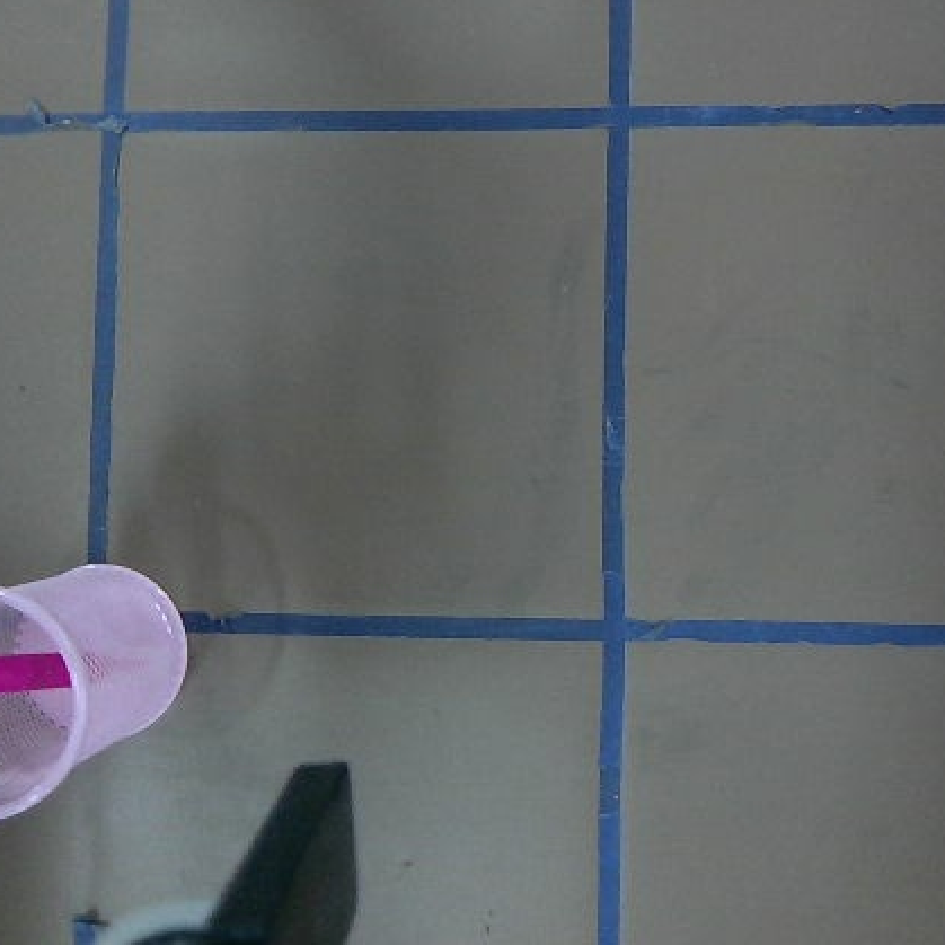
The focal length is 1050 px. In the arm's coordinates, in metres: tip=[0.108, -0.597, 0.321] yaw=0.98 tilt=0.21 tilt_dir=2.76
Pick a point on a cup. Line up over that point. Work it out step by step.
Cup: at (118, 634)
Spot straight below the gripper: (649, 594)
Offset right in the image ≈ -0.222 m
Offset up in the image ≈ -0.007 m
Image right, in the arm's axes = (cos(yaw), sin(yaw)) = (cos(0.98), sin(0.98)) = (0.557, 0.830)
Image up, in the arm's axes = (-sin(yaw), cos(yaw)) = (-0.830, 0.557)
Move = offset right × image right + offset up × image up = -0.222 × (0.557, 0.830) + (-0.007) × (-0.830, 0.557) = (-0.118, -0.188) m
New position = tip + move = (0.108, -0.597) + (-0.118, -0.188) = (-0.010, -0.785) m
Distance to move = √((-0.118)² + (-0.188)²) = 0.222 m
Lined up to begin with (within 0.02 m)? 0.222 ≥ 0.02, so no
